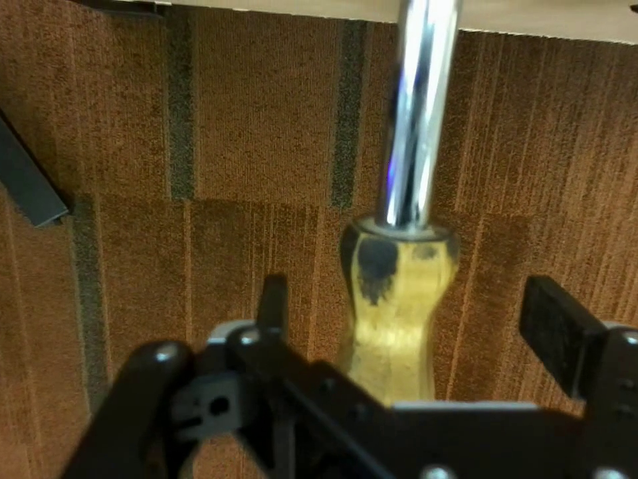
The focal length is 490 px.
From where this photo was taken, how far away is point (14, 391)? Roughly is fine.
Approximately 1.09 m
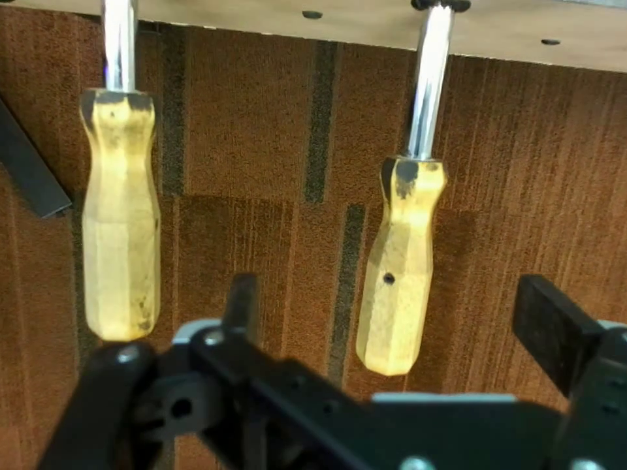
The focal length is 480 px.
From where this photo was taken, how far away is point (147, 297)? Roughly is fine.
Approximately 0.24 m
